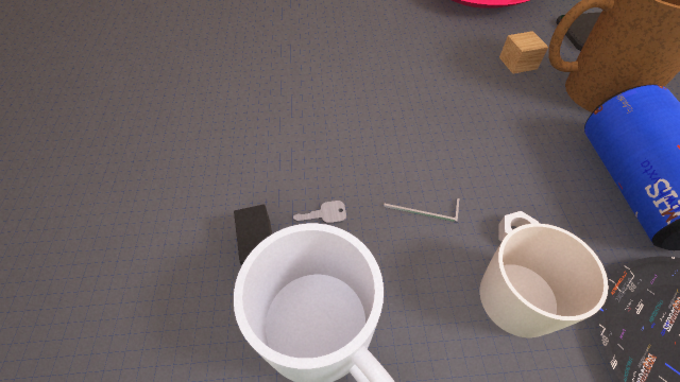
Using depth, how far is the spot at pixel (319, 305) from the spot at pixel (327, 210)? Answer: Approximately 7.9 cm.
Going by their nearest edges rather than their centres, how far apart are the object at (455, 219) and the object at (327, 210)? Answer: Approximately 3.2 cm.
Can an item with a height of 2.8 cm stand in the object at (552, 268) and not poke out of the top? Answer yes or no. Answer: Yes.
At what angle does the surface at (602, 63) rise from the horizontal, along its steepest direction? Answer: Approximately 87°.
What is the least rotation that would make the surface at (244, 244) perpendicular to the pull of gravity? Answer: Approximately 0°.
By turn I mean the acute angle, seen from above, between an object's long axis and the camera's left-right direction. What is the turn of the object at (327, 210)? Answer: Approximately 9°.
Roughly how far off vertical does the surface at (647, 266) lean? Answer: Approximately 61°.
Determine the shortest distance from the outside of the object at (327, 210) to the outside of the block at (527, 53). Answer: Approximately 25.3 cm.
